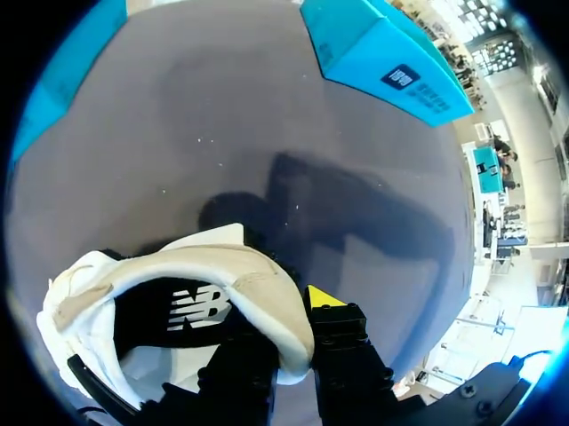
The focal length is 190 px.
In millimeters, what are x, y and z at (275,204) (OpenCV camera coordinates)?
(-22, -14, 186)

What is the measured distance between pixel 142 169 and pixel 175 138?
46mm

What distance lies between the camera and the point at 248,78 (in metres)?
0.18

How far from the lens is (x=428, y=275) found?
29.9 cm

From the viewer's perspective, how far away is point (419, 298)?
0.29 m

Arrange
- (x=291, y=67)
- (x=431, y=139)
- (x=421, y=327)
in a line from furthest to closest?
(x=431, y=139) → (x=421, y=327) → (x=291, y=67)

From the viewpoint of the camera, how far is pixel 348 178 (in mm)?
224

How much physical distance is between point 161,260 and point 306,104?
0.23 meters

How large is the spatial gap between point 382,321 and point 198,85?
41.6cm

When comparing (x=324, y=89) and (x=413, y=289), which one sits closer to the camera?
(x=324, y=89)

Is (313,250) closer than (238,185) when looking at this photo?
No

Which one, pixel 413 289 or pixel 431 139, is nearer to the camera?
pixel 413 289

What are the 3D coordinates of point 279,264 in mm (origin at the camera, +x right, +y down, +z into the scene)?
(-17, 44, 176)

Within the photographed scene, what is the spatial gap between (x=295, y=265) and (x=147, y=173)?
181 millimetres

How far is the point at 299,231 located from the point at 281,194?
0.04 m

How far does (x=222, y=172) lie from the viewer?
0.548 ft

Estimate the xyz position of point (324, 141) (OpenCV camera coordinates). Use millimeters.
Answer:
(34, -94, 214)

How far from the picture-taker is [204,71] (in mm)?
157

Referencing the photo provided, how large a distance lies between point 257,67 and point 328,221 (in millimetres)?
224

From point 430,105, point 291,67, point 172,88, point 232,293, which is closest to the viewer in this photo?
point 232,293

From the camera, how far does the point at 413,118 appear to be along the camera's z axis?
317 millimetres

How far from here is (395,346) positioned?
0.26 meters

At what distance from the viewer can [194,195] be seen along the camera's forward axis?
0.15 m
